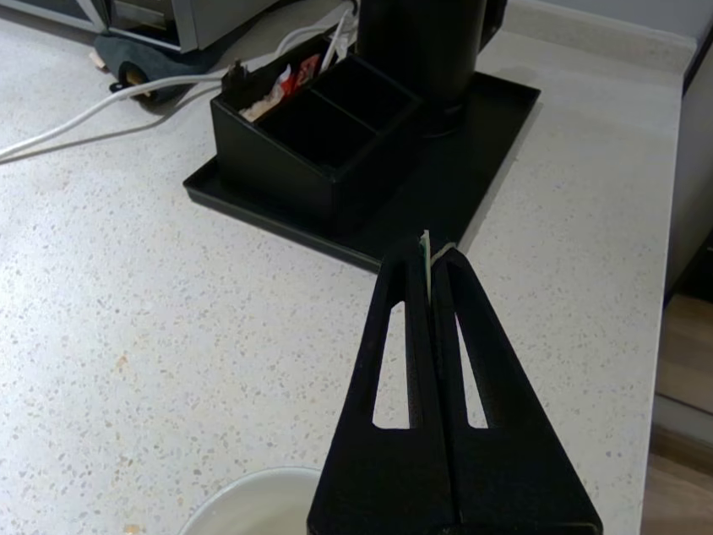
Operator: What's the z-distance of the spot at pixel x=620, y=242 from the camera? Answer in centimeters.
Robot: 49.5
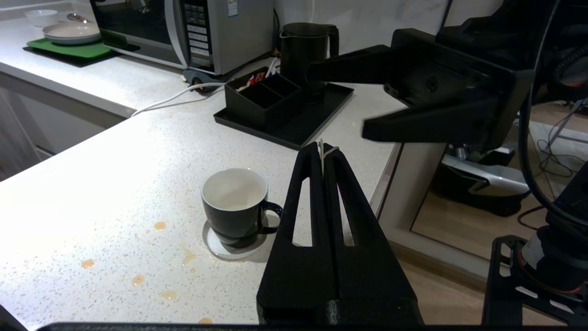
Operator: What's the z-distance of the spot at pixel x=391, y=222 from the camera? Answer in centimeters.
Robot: 135.4
